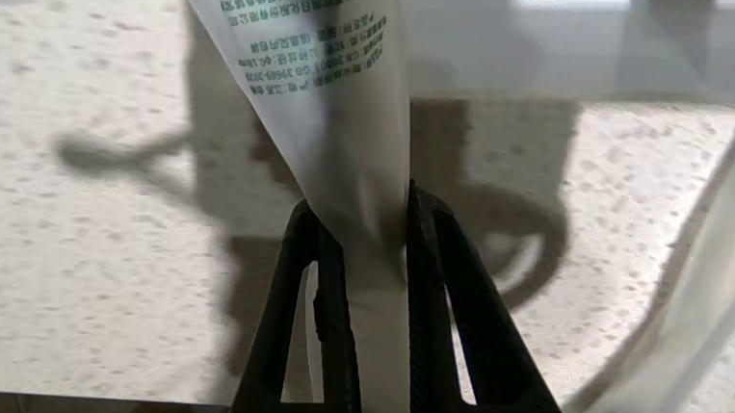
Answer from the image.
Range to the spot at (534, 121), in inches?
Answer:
7.8 inches
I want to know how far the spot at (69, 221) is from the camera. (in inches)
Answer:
8.4 inches
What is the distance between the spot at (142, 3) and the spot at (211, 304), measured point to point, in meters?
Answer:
0.105 meters
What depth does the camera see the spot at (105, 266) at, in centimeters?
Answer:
22.0 centimeters
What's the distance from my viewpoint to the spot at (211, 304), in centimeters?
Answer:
22.7 centimeters
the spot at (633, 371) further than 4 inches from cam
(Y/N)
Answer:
Y
